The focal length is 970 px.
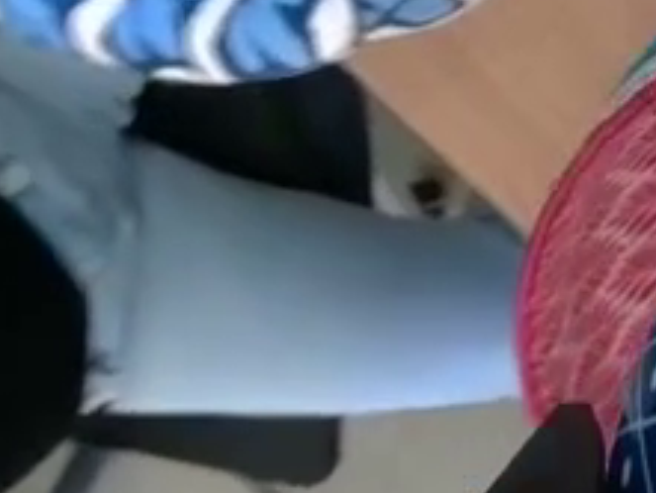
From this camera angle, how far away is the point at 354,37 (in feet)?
0.561

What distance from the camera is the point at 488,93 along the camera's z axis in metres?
0.244

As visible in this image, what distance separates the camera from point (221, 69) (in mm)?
190

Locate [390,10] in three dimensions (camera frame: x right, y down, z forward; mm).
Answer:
(11, -40, 166)

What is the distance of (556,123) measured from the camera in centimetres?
23.8

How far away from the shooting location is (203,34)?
0.188 metres

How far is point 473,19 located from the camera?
235 mm

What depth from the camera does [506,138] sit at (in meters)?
0.249

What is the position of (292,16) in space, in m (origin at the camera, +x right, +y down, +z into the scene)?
(-0.005, -0.040, 0.174)

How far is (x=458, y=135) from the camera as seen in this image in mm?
256

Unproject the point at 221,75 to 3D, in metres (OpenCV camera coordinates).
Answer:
(-0.019, -0.032, 0.191)

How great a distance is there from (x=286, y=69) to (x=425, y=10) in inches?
1.14

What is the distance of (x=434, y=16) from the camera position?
0.170m
